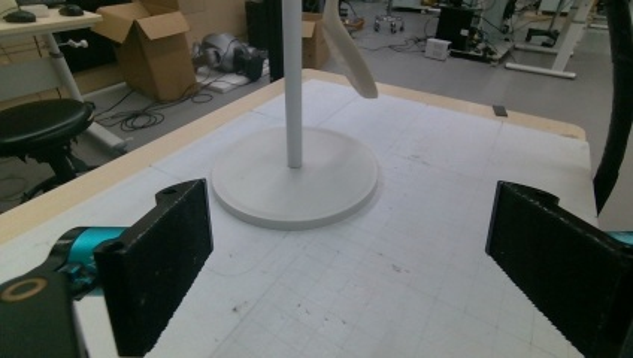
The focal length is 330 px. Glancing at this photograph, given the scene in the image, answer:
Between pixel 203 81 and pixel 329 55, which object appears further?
pixel 329 55

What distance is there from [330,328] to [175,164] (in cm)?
30.3

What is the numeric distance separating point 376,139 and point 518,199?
42.1 centimetres

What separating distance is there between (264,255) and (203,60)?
2393mm

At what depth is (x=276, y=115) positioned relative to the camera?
1.812 ft

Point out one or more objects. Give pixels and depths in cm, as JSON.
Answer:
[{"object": "white gridded mat", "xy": [418, 245], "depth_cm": 32.3}]

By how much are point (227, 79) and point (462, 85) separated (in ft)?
5.570

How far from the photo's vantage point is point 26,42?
4.994ft

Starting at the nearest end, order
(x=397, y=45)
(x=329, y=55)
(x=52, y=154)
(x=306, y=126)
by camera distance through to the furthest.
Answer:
(x=306, y=126) < (x=52, y=154) < (x=329, y=55) < (x=397, y=45)

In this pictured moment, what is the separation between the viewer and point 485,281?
0.289 m

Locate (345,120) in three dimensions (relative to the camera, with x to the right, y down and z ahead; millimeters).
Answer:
(48, -98, 540)

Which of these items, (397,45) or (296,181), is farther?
(397,45)

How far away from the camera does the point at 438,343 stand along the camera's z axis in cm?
24.4

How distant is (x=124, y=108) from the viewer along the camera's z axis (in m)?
2.013

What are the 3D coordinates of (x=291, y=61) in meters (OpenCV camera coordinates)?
(-0.026, -0.121, 0.334)

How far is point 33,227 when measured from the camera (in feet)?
1.119

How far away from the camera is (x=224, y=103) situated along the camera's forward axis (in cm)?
207.7

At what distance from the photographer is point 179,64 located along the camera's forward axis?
2.047 meters
